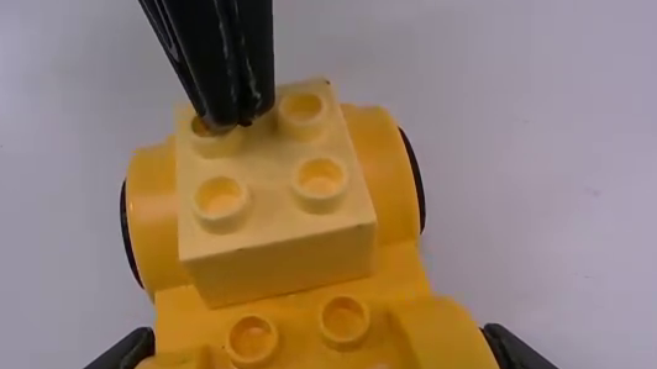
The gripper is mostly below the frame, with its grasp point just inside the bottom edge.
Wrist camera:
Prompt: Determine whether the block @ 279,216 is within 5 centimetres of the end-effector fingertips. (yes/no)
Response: yes

